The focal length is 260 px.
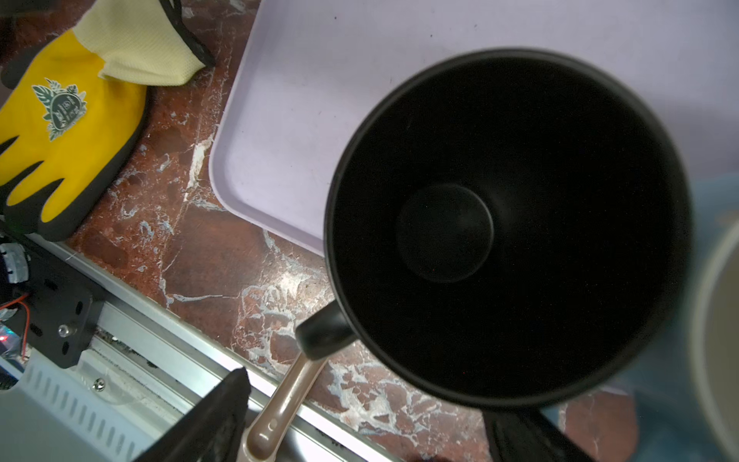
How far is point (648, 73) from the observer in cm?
14.7

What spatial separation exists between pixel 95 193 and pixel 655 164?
12.78 inches

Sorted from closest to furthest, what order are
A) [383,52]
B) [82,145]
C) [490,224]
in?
[490,224], [383,52], [82,145]

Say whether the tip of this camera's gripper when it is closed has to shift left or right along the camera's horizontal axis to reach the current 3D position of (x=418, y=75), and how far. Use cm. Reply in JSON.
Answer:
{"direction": "right", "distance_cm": 1.7}

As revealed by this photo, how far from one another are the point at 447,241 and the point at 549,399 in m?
0.10

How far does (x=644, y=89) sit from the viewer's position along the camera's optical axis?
0.484ft

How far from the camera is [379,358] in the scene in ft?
0.24

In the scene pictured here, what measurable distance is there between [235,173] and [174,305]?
0.364ft

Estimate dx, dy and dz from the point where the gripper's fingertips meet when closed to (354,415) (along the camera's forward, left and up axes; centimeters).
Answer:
(8.6, 0.2, -6.8)

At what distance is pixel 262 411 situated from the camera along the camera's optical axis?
0.569 feet

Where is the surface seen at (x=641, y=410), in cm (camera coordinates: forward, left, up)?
(14.8, -16.0, -9.4)

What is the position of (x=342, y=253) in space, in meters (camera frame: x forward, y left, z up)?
(0.082, 0.005, -0.006)

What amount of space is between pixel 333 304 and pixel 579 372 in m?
0.07

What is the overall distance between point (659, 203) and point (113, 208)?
1.063 feet

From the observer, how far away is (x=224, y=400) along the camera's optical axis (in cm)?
7.8

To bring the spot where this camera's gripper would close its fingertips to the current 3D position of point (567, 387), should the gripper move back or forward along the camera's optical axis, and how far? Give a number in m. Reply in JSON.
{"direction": "back", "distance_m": 0.030}

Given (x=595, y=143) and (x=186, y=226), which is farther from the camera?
(x=186, y=226)

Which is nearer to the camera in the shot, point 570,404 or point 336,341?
point 336,341

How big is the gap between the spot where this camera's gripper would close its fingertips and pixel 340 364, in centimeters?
9.6

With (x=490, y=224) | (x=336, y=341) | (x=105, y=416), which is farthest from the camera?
(x=105, y=416)

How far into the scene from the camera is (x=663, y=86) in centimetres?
14.6

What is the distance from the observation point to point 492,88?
78 mm

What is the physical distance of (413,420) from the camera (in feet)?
0.57

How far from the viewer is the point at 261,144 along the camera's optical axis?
0.19 m

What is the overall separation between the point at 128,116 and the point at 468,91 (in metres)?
0.24

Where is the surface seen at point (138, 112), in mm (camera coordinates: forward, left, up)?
(203, 172, 88)
